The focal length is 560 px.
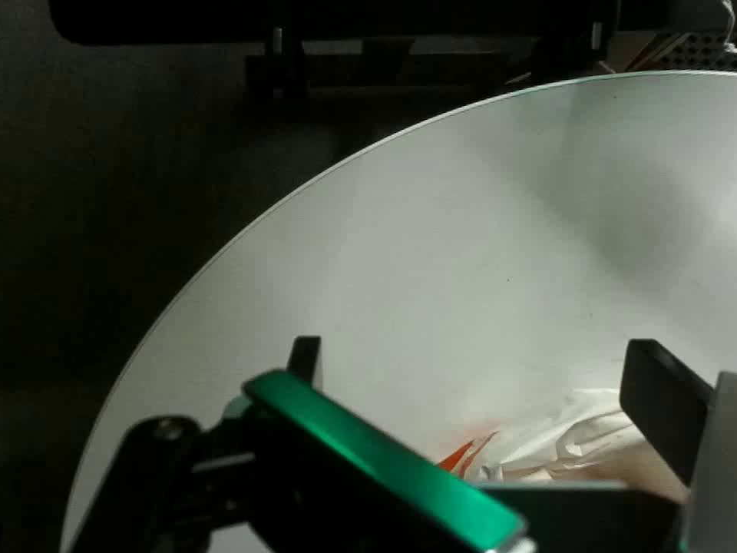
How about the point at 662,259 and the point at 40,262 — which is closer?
the point at 662,259

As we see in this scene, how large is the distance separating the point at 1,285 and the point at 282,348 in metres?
1.275

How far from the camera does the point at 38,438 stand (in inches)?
57.63

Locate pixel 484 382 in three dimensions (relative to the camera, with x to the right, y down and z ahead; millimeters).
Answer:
(84, 77, 411)

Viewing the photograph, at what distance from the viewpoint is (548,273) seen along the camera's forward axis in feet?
1.292

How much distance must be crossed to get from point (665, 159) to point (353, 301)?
23.0 centimetres

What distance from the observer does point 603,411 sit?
14.85 inches

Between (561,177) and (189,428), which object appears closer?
(189,428)

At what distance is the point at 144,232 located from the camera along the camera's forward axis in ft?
4.400

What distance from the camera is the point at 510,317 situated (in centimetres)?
40.1

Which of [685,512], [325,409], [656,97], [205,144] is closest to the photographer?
[685,512]

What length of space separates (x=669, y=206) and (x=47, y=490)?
1659 millimetres

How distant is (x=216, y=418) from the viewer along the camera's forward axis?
0.413m

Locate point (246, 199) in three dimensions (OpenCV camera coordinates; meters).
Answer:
(-0.288, -0.182, 1.325)

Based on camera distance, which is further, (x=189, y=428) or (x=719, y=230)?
(x=719, y=230)

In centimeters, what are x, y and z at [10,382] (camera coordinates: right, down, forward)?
(-90.9, 26.8, 142.9)

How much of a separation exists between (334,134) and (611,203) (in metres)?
0.984

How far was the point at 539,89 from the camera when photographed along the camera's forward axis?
0.367 m

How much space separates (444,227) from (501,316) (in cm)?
7.7

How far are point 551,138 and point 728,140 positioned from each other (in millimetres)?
116

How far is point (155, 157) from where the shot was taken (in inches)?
51.32

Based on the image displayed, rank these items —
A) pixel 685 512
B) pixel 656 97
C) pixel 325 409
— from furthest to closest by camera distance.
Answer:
pixel 656 97
pixel 325 409
pixel 685 512

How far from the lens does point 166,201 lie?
1325 millimetres
